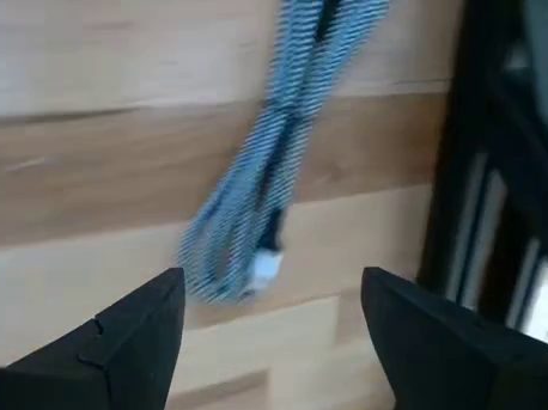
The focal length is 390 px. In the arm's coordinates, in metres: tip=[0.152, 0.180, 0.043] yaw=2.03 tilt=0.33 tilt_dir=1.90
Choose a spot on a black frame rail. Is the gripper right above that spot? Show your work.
Black frame rail: pixel (523, 179)
Spot straight below the gripper: (220, 204)
Gap right in the picture ≈ 0.125 m
Gap up in the picture ≈ 0.009 m
Picture right, in the arm's axes = (cos(yaw), sin(yaw)) = (cos(2.03), sin(2.03)) = (-0.443, 0.896)
Picture up, in the arm's axes = (-sin(yaw), cos(yaw)) = (-0.896, -0.443)
Move = gap right · picture right + gap up · picture up = 0.125 · (-0.443, 0.896) + 0.009 · (-0.896, -0.443) = (-0.063, 0.108) m
Goal = tip + move = (0.152, 0.180) + (-0.063, 0.108) = (0.089, 0.288) m
Distance to move = √((-0.063)² + 0.108²) = 0.125 m
Lined up (within 0.02 m)? 0.125 ≥ 0.02, so no
